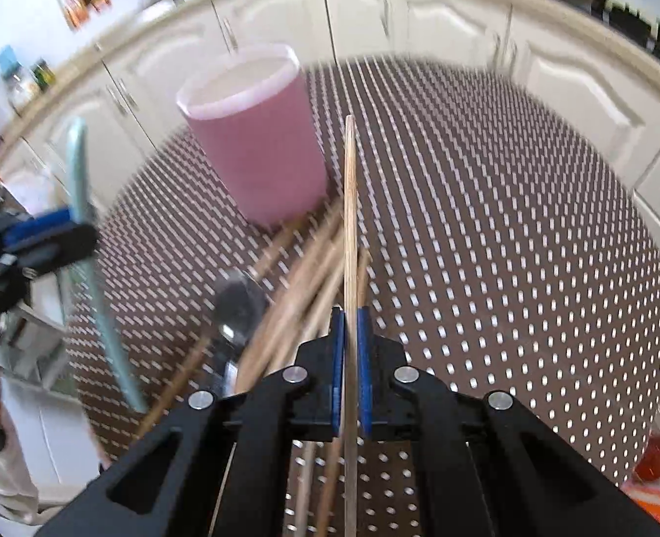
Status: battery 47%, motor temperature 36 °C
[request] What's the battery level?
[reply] The battery is at 47%.
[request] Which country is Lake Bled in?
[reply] Lake Bled is in Slovenia.
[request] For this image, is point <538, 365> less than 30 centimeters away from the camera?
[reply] Yes.
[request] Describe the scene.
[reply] A black gripper with blue pads holds a thin wooden stick over a round, brown surface with a white dotted pattern. A pink cup, a spoon and more wooden sticks are on the surface, and another gripper at the left is by a pale blue object. Cream-coloured cabinets line the background.
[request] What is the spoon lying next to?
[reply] A bunch of wooden sticks.
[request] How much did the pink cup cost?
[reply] Can't tell from the photo.
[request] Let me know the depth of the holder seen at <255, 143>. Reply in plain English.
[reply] Seen from the camera, the holder seen at <255, 143> lies at a depth of 15.3 centimeters.
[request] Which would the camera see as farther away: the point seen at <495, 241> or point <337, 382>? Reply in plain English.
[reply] Comparing the point seen at <495, 241> with point <337, 382>, the object at greater depth is the point seen at <495, 241>.
